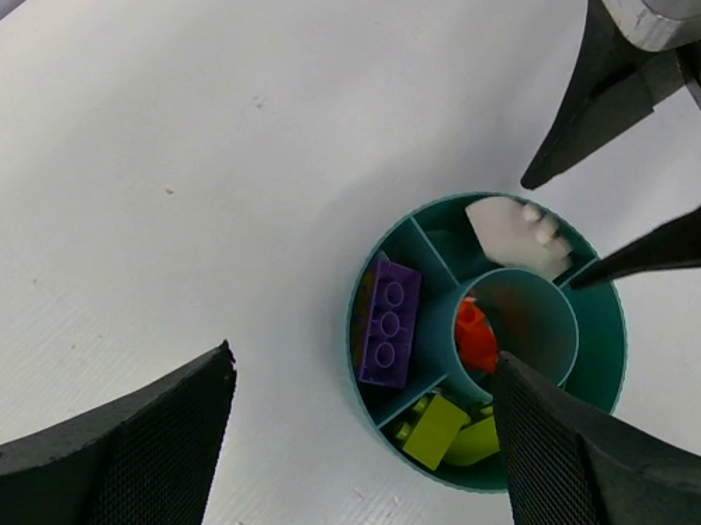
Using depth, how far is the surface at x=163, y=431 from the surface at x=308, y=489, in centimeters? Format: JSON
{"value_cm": 24.7}
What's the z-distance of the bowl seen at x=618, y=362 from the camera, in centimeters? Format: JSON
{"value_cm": 27.7}
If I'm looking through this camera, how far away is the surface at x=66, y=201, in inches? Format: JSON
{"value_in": 13.3}
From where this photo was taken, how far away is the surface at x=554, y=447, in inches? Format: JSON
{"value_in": 3.7}
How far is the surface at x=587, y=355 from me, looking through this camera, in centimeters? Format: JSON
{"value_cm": 30.4}
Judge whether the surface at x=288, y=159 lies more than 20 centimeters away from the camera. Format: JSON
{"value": true}
